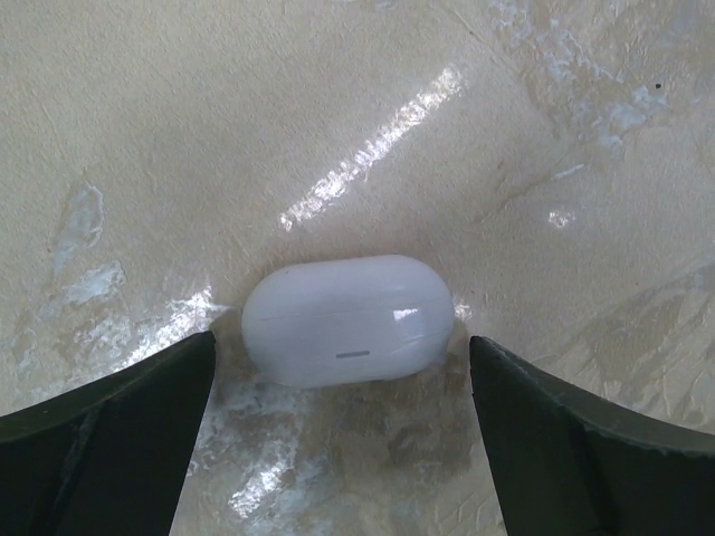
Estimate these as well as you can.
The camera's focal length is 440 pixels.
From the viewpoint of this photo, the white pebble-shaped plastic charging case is 0.130 m away.
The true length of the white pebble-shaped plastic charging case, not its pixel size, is 0.065 m.
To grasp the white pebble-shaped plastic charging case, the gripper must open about 0.038 m.
